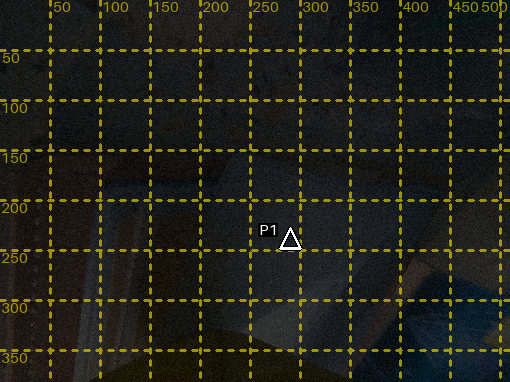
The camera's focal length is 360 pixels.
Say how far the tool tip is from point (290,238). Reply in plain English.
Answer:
Looks like 36 millimetres.
